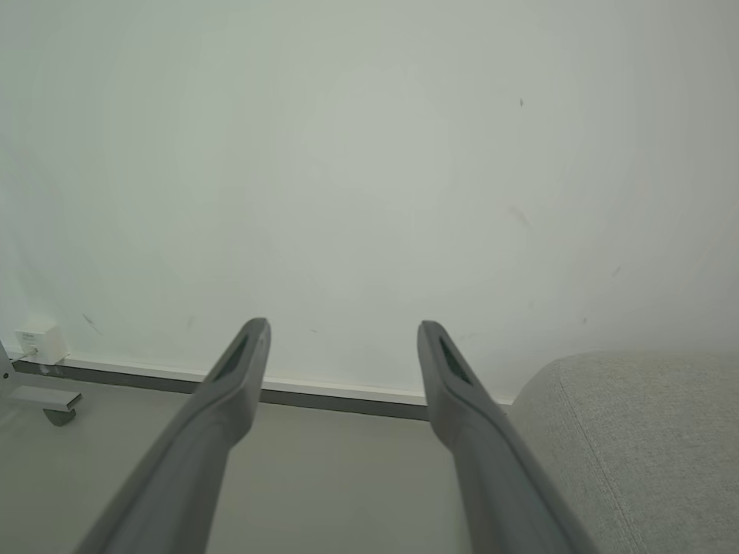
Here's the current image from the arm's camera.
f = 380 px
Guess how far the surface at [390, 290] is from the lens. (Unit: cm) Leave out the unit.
68.9
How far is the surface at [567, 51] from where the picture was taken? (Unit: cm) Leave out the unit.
52.3
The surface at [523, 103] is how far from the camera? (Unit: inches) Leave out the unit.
21.7
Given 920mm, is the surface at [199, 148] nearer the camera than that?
yes
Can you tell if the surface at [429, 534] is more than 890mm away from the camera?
no
